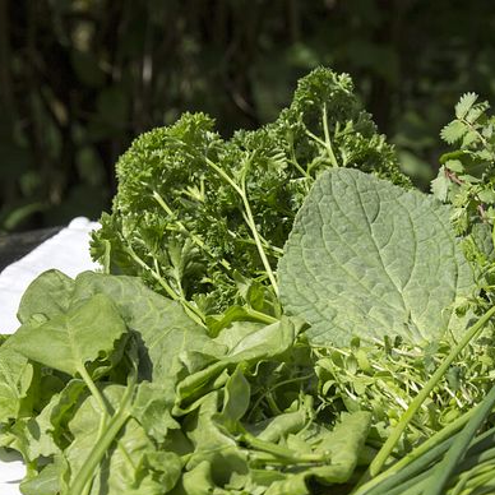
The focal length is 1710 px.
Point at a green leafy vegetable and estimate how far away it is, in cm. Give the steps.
Pixel: (371, 263)
Opposite edges: (290, 235), (468, 294)
Size in pixels = √((468 − 290)² + (294 − 235)²) = 188 px
Actual size ≈ 8.5 cm
Distance = focal length × actual size ÷ size in pixels = 1710 × 8.5 ÷ 188 = 77.3 cm
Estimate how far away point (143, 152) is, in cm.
78.5
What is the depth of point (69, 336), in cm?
68.8
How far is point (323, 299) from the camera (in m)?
0.76
